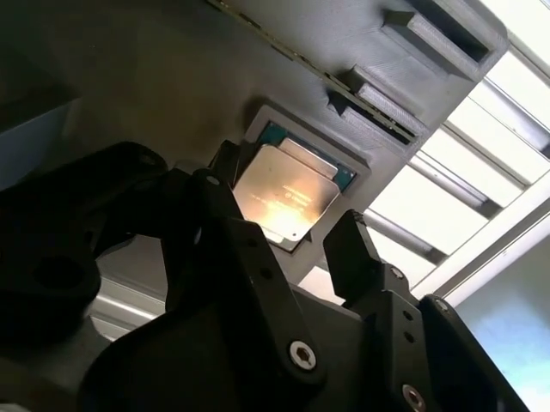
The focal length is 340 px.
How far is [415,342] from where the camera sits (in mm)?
82

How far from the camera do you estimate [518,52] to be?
14.5 centimetres

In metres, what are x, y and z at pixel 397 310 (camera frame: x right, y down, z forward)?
(0.033, 0.028, 0.091)

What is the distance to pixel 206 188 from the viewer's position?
0.349 ft

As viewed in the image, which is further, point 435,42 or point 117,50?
point 117,50

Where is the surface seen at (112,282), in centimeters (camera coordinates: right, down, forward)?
(-10.1, 4.8, 21.1)

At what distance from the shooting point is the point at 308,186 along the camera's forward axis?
153 millimetres

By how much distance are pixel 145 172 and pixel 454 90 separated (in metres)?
0.130

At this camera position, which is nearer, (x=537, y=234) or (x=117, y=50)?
(x=117, y=50)

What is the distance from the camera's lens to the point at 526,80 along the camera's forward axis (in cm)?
15.2

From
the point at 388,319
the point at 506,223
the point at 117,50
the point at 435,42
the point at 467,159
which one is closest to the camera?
the point at 388,319

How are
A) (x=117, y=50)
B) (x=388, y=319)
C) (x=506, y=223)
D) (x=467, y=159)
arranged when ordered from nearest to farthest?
(x=388, y=319) < (x=117, y=50) < (x=467, y=159) < (x=506, y=223)

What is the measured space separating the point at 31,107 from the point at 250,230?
0.334 ft

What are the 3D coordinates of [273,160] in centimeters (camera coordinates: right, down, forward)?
(0.0, -1.9, 14.6)

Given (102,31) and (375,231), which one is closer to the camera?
(102,31)

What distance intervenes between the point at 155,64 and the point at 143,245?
0.317 ft

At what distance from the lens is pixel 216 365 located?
6.3cm

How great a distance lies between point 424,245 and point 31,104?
20.6 cm

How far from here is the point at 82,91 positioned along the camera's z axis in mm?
144

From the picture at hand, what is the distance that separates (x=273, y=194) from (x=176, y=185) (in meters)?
0.051

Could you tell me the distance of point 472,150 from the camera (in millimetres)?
169

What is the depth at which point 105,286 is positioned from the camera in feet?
0.697
